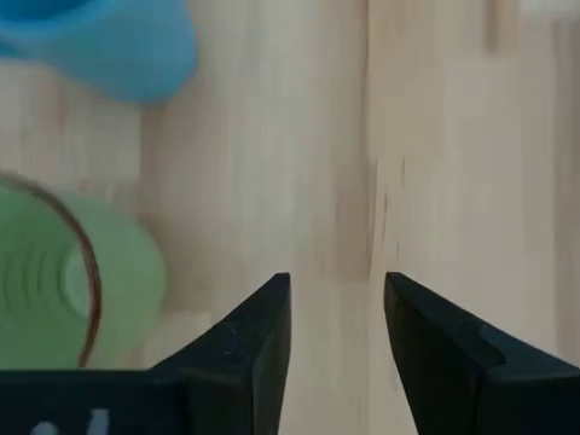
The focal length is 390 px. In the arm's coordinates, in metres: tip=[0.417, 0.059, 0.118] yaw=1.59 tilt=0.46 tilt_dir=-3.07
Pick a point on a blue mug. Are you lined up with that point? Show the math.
Blue mug: pixel (119, 42)
Going straight down, the gripper lands at: (329, 270)
Gap right in the picture: about -0.092 m
Gap up in the picture: about 0.100 m
Picture right, in the arm's axes = (cos(yaw), sin(yaw)) = (cos(1.59), sin(1.59)) = (-0.019, 1.000)
Picture up, in the arm's axes = (-sin(yaw), cos(yaw)) = (-1.000, -0.019)
Move = gap right * picture right + gap up * picture up = -0.092 * (-0.019, 1.000) + 0.100 * (-1.000, -0.019) = (-0.098, -0.094) m
Target = tip + move = (0.417, 0.059) + (-0.098, -0.094) = (0.319, -0.035) m
Distance to move = sqrt((-0.098)^2 + (-0.094)^2) = 0.136 m
Lined up (within 0.02 m)? 0.136 >= 0.02, so no
